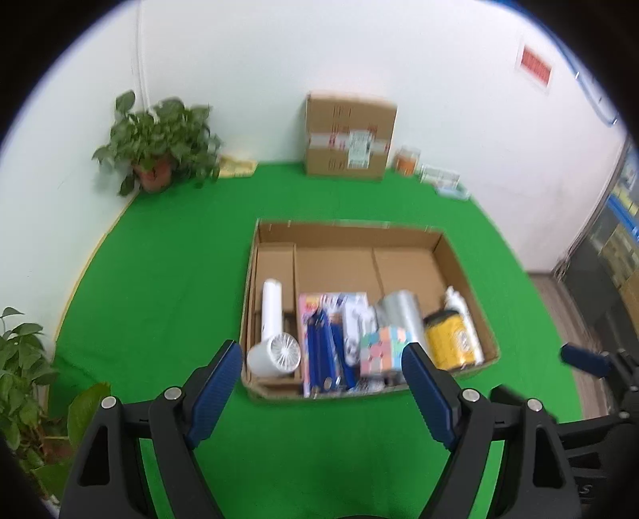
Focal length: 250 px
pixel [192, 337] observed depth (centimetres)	38.4
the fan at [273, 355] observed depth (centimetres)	28.9
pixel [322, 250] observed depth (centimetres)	53.1
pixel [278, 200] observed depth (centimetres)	66.6
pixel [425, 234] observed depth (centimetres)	52.2
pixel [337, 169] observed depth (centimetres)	75.4
